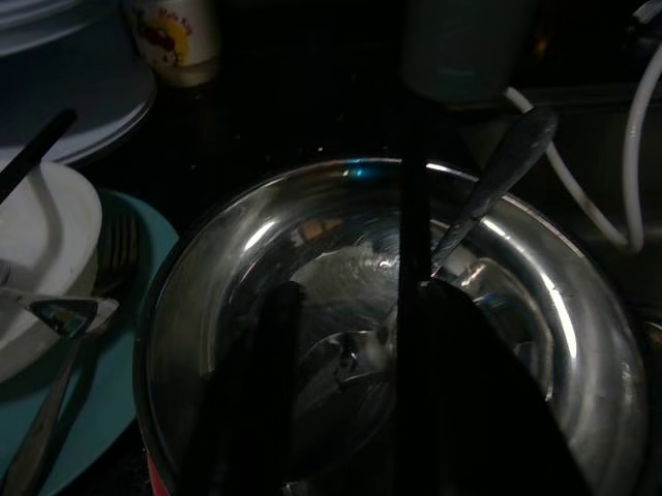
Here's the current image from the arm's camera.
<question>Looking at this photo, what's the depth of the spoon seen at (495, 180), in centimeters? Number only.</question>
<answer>18.4</answer>
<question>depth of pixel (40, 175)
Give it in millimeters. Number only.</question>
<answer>248</answer>
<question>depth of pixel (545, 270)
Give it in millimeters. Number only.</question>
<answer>168</answer>
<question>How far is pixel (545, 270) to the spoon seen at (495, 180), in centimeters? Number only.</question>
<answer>4.4</answer>
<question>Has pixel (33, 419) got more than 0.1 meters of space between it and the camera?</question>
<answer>Yes.</answer>
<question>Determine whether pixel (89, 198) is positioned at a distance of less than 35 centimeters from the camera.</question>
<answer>Yes.</answer>
